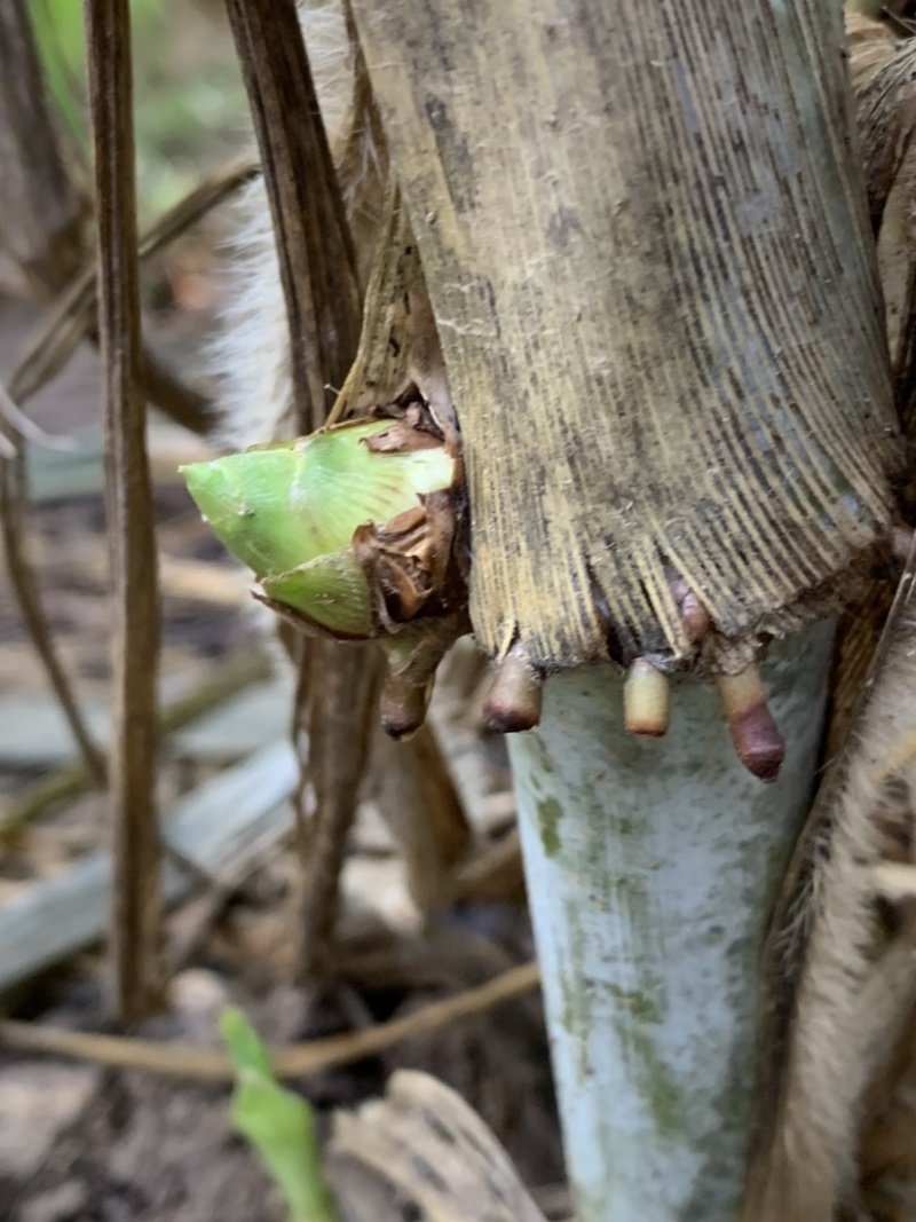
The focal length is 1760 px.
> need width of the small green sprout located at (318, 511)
around 19 mm
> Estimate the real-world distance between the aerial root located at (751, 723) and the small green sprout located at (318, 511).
around 43 mm
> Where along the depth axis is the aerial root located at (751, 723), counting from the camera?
around 154 mm
